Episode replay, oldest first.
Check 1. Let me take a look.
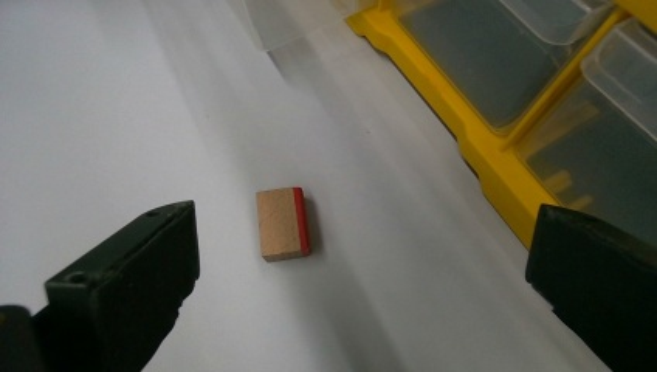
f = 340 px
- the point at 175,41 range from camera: 248 mm
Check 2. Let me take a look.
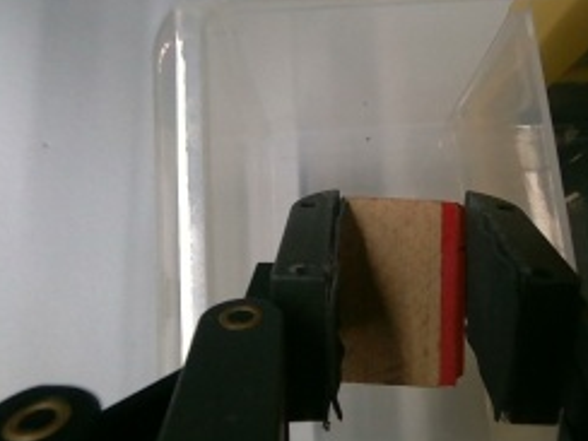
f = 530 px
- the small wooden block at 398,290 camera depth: 88 mm
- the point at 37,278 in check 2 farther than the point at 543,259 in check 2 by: 131 mm
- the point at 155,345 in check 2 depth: 196 mm
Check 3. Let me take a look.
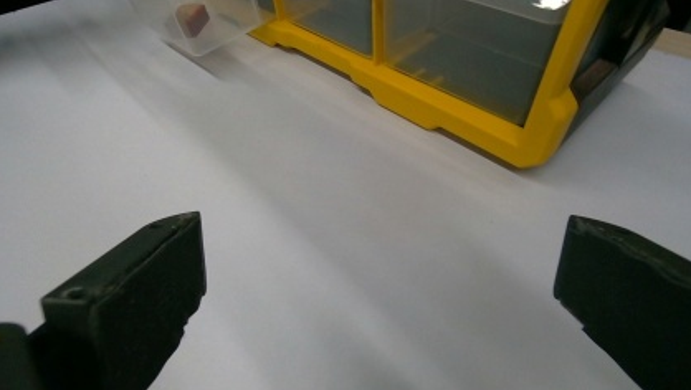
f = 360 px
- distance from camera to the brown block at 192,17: 279 mm
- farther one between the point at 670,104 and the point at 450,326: the point at 670,104
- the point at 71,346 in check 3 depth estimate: 54 mm
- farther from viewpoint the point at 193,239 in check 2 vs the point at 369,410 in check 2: the point at 369,410 in check 2
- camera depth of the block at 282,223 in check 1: 173 mm
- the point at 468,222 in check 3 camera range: 199 mm
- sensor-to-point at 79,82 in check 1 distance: 233 mm
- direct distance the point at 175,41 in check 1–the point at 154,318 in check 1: 237 mm
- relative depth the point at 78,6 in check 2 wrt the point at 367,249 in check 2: 132 mm
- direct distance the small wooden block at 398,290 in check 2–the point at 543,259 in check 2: 25 mm
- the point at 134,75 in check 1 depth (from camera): 235 mm
